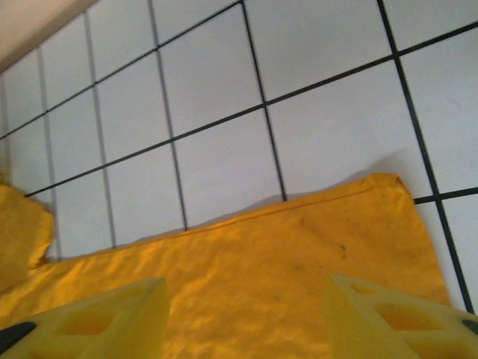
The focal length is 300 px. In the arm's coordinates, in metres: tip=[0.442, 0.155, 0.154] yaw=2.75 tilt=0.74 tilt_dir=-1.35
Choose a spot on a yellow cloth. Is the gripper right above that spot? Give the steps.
Yellow cloth: pixel (244, 276)
Where the gripper would land: (332, 248)
Error right in the picture ≈ -0.072 m
Error up in the picture ≈ -0.024 m
Picture right, in the arm's axes = (cos(yaw), sin(yaw)) = (cos(2.75), sin(2.75)) = (-0.924, 0.382)
Picture up, in the arm's axes = (-sin(yaw), cos(yaw)) = (-0.382, -0.924)
Move = error right × picture right + error up × picture up = -0.072 × (-0.924, 0.382) + (-0.024) × (-0.382, -0.924) = (0.076, -0.005) m
Goal = tip + move = (0.442, 0.155) + (0.076, -0.005) = (0.518, 0.150) m
Distance to move = √(0.076² + (-0.005)²) = 0.076 m
Lined up (within 0.02 m)? 0.076 ≥ 0.02, so no
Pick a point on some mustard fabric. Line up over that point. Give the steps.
Mustard fabric: pixel (25, 222)
Where the gripper would land: (332, 248)
Error right in the picture ≈ -0.399 m
Error up in the picture ≈ 0.023 m
Picture right, in the arm's axes = (cos(yaw), sin(yaw)) = (cos(2.75), sin(2.75)) = (-0.924, 0.382)
Picture up, in the arm's axes = (-sin(yaw), cos(yaw)) = (-0.382, -0.924)
Move = error right × picture right + error up × picture up = -0.399 × (-0.924, 0.382) + 0.023 × (-0.382, -0.924) = (0.360, -0.174) m
Goal = tip + move = (0.442, 0.155) + (0.360, -0.174) = (0.802, -0.019) m
Distance to move = √(0.360² + (-0.174)²) = 0.400 m
Already lined up (within 0.02 m)? 0.400 ≥ 0.02, so no
